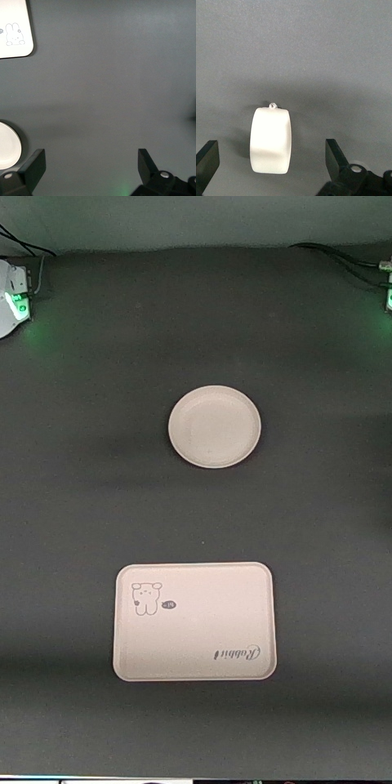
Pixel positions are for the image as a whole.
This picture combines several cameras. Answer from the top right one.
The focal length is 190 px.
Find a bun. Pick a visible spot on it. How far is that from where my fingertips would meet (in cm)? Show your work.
Where the fingertips would meet: at (272, 152), depth: about 16.4 cm
Bun: at (270, 140), depth: about 16.7 cm
Ahead = object depth - fingertip depth = 16.7 - 16.4 = 0.3 cm
Right of the fingertips: about -0.2 cm
Down from the fingertips: about -1.0 cm
Total distance = sqrt(ahead^2 + right^2 + down^2) = sqrt(0.3^2 + (-0.2)^2 + (-1.0)^2) = 1.1 cm
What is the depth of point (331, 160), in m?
0.132
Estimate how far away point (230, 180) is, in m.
0.214
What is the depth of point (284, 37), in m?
0.181
